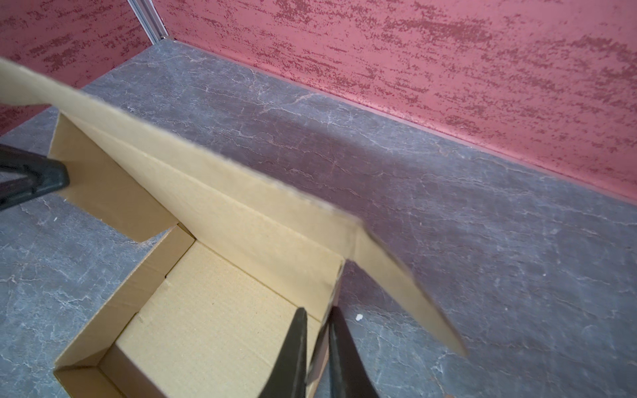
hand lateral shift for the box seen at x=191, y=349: 120 millimeters to the left
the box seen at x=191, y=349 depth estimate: 221 millimeters
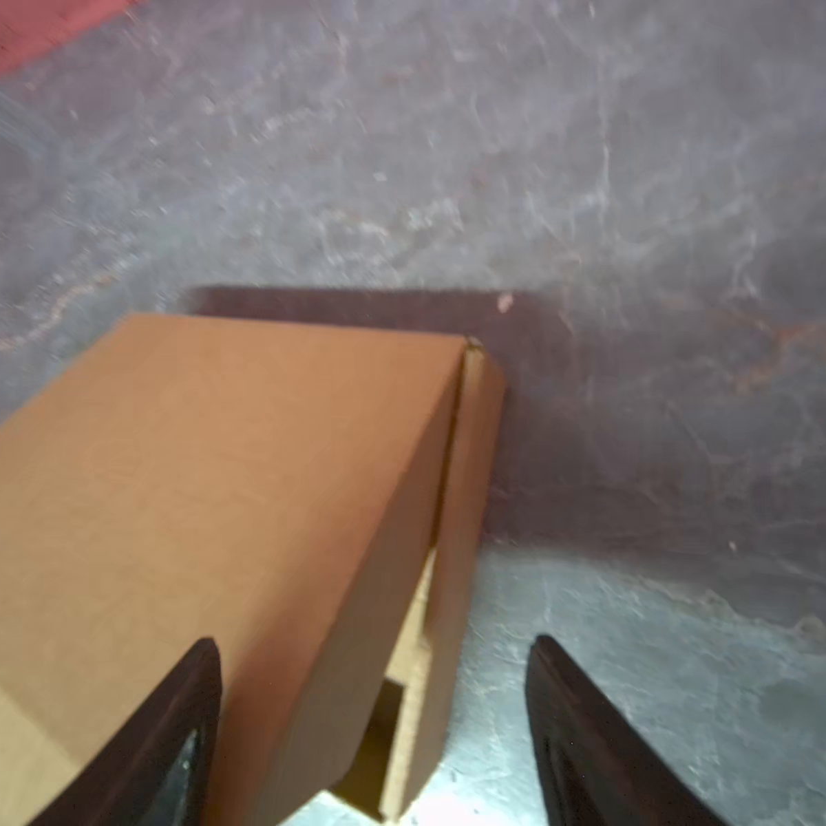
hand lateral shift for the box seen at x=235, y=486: 39 millimeters to the left
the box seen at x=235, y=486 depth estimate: 144 millimeters
